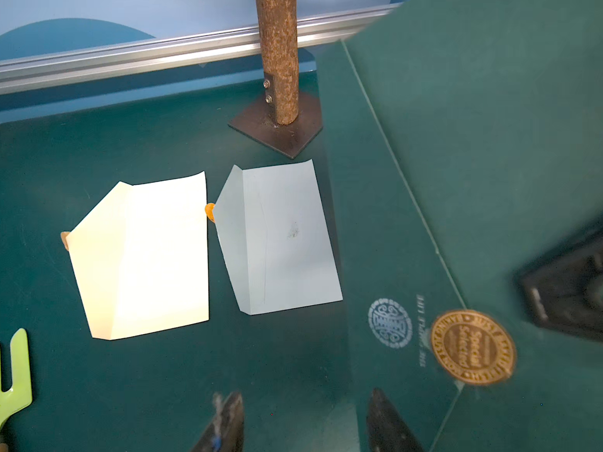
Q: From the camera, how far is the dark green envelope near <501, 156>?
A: approximately 85 millimeters
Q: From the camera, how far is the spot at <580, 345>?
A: approximately 71 millimeters
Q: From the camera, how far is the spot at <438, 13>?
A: approximately 93 millimeters
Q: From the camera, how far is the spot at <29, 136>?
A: approximately 458 millimeters
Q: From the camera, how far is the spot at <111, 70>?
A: approximately 428 millimeters
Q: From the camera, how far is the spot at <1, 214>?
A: approximately 378 millimeters
